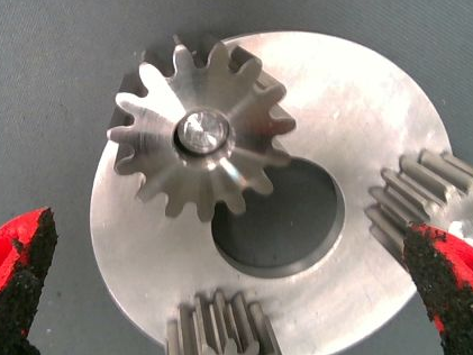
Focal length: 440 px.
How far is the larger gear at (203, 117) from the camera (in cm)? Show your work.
Real size ≈ 4.4 cm
Edge pixels: (188, 202), (217, 44)
Size in the image = √((217 − 188)² + (202 − 44)²) = 161 px
Distance from the camera = focal length × real size ÷ size in the image = 440 × 4.4 ÷ 161 = 12.0 cm
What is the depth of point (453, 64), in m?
0.16
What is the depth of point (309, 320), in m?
0.18
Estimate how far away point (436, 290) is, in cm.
8.6
